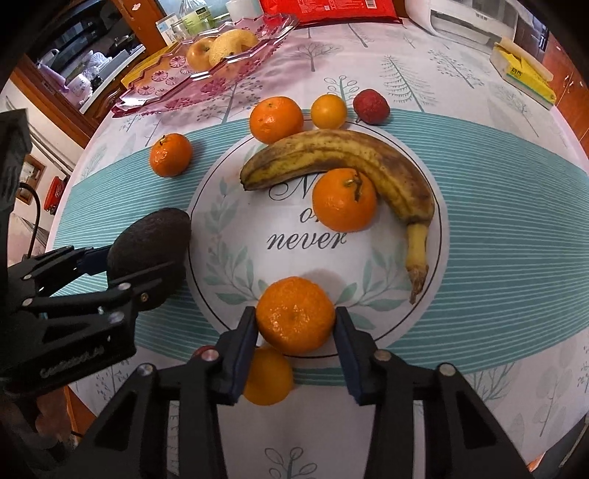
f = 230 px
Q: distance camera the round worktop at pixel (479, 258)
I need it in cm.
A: The round worktop at pixel (479, 258) sits about 12.1 centimeters away.
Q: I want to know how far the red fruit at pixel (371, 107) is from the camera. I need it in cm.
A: The camera is 14.7 centimeters from the red fruit at pixel (371, 107).
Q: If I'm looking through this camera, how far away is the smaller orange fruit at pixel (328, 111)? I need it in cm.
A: The depth is 15.2 centimeters.
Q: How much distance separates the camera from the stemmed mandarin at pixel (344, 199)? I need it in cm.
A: Roughly 11.8 centimeters from the viewpoint.
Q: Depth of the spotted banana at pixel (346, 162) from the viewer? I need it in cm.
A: 13.5 centimeters from the camera.
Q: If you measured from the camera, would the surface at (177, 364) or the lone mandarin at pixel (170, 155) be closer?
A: It looks like the surface at (177, 364) is nearer.
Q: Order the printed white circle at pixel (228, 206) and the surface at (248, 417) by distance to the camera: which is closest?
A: Closer: the surface at (248, 417)
